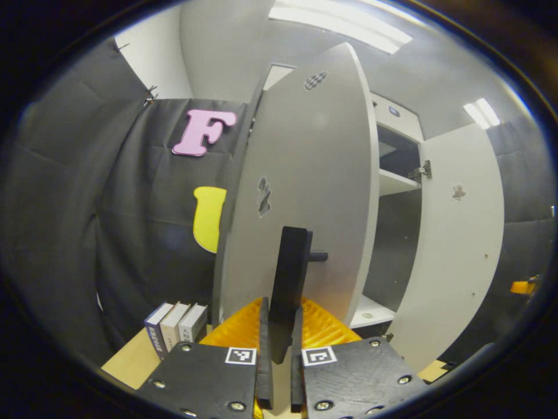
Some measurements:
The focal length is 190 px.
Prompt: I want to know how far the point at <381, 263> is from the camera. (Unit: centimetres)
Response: 42.1 cm or so.

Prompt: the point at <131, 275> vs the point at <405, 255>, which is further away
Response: The point at <131, 275> lies farther out.

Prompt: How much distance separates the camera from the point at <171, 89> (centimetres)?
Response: The camera is 70.5 cm from the point at <171, 89>.

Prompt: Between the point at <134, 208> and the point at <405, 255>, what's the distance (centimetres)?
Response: That's roughly 88.4 cm.

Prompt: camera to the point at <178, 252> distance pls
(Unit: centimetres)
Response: 57.3 cm from the camera.

